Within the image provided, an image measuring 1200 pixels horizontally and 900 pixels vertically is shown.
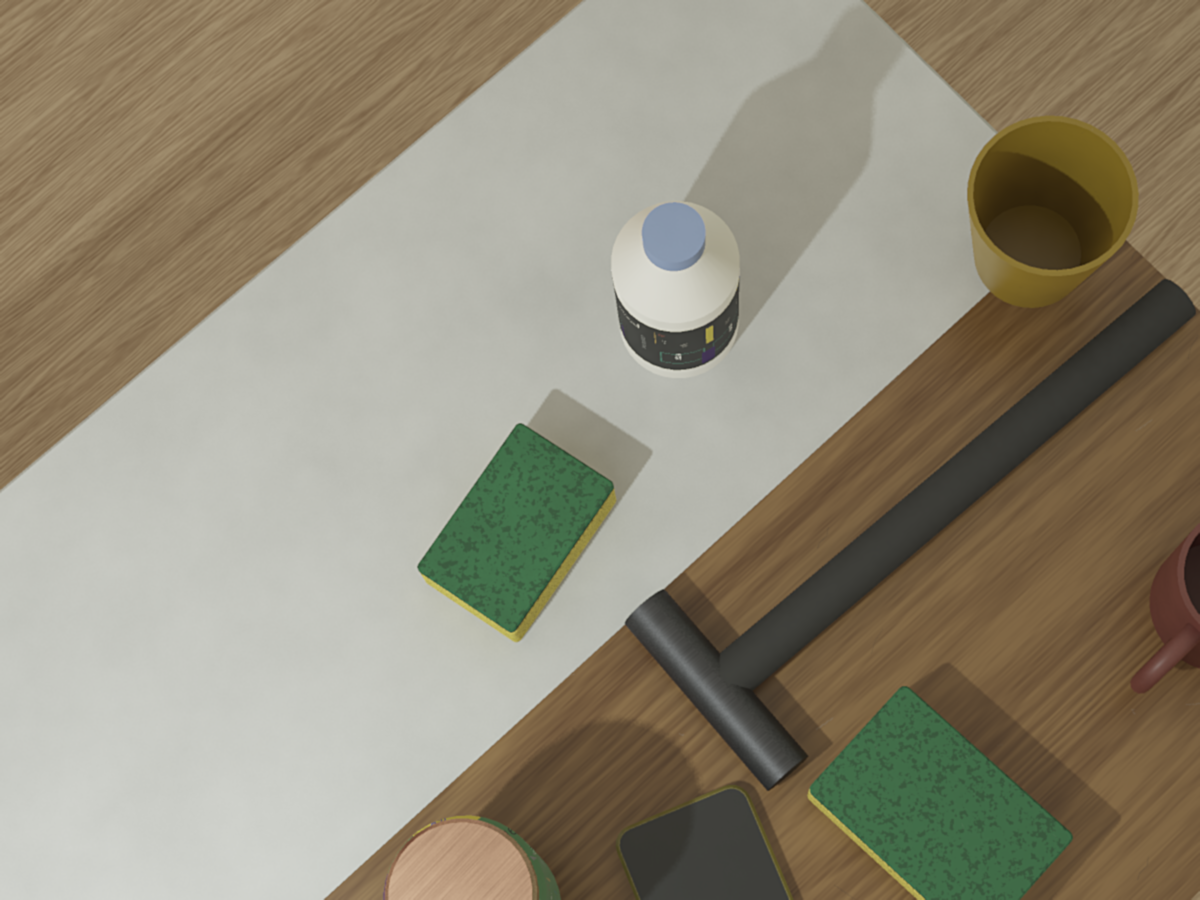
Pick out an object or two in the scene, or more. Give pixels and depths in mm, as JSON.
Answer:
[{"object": "cup", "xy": [1048, 208], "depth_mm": 1235}, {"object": "bottle", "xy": [677, 288], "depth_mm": 1121}]

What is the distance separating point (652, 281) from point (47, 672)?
37.5 cm

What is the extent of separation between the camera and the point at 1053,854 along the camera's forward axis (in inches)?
44.40

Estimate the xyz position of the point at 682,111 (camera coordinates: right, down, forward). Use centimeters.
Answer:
(4.4, -18.2, 126.5)

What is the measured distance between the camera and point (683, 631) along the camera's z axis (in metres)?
1.169

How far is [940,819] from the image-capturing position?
1.135m

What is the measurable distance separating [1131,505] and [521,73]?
1.306 feet

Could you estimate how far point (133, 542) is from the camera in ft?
4.009

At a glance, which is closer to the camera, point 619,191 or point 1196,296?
point 619,191

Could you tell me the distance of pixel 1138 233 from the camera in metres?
1.968

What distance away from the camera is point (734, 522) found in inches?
47.57

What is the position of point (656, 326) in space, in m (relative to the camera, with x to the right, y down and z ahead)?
(0.028, -0.060, 1.146)

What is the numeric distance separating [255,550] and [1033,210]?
44.4 cm

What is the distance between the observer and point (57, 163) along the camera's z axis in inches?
80.05

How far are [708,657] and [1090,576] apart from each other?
0.200m

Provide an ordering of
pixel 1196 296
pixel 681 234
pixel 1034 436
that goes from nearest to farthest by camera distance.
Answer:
pixel 681 234
pixel 1034 436
pixel 1196 296

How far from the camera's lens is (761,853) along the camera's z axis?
1.157 meters

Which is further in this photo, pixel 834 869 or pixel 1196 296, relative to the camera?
pixel 1196 296
